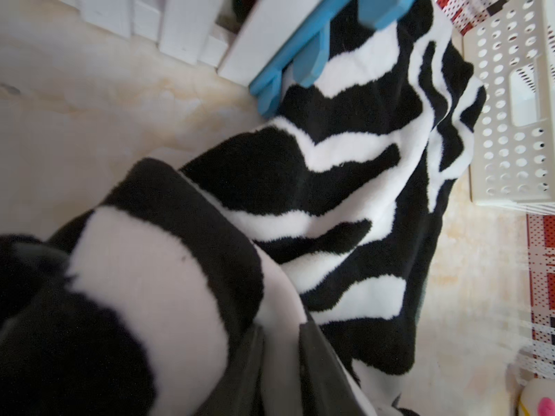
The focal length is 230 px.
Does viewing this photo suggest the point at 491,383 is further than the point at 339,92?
Yes

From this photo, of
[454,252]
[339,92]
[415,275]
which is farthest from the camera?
[454,252]

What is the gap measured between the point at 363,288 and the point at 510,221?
0.419 meters

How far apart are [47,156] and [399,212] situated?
0.226 m

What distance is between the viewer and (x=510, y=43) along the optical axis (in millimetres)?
287

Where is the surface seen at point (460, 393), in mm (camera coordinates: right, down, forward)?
(214, 204, 274)

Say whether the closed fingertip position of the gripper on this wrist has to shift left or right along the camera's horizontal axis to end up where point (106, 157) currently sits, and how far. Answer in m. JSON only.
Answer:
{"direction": "left", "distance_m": 0.077}

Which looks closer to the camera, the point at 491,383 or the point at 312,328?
the point at 312,328

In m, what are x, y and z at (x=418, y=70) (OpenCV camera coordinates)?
(0.136, -0.124, 0.224)

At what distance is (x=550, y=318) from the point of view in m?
0.473

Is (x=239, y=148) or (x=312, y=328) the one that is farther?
(x=239, y=148)

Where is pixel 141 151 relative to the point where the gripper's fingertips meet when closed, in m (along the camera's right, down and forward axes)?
(-0.066, -0.075, 0.017)

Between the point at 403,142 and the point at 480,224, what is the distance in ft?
0.801

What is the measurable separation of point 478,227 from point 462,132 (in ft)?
0.479

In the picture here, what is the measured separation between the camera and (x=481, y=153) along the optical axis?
1.009ft

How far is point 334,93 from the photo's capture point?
160mm

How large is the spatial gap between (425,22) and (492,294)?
0.358 meters

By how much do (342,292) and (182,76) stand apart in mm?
156

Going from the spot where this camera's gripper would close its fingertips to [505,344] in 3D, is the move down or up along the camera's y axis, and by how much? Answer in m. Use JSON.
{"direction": "down", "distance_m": 0.149}

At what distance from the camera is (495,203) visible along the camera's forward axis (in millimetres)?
306

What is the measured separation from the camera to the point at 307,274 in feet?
0.430

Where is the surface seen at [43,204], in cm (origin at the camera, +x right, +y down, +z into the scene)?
(-9.4, -0.1, 9.3)

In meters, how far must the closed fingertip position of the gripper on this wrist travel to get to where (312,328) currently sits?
0.017

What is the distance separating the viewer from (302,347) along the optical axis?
0.263 ft

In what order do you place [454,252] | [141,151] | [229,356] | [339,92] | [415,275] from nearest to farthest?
[229,356], [141,151], [339,92], [415,275], [454,252]

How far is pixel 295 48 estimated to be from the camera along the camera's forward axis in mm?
110

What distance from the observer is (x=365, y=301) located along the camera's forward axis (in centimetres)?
17.0
